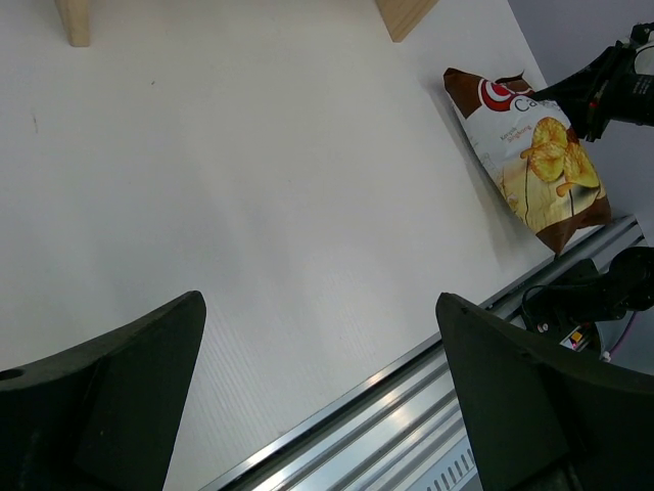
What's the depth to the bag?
approximately 511 millimeters
